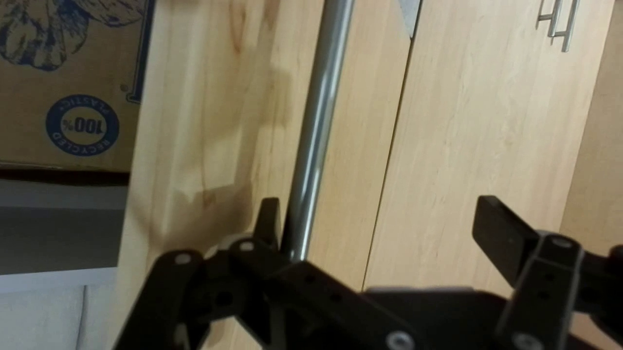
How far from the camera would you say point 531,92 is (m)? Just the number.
0.709
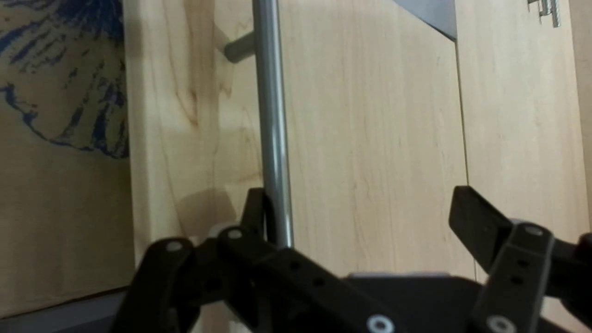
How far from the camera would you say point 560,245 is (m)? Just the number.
0.116
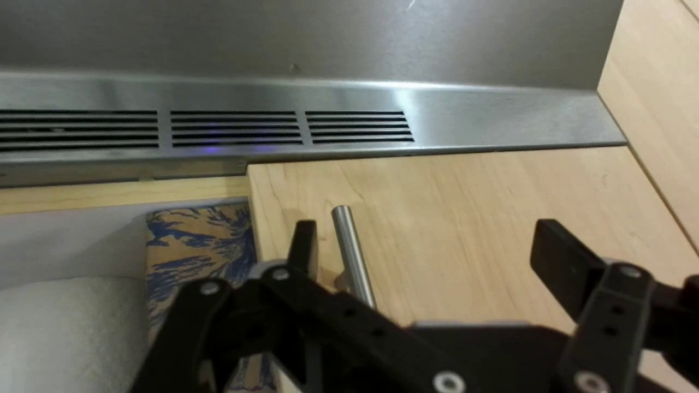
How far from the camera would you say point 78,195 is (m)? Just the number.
0.236
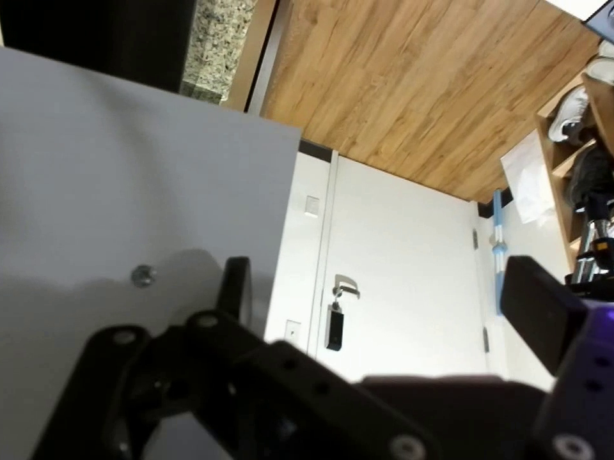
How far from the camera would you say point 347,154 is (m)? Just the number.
2.580
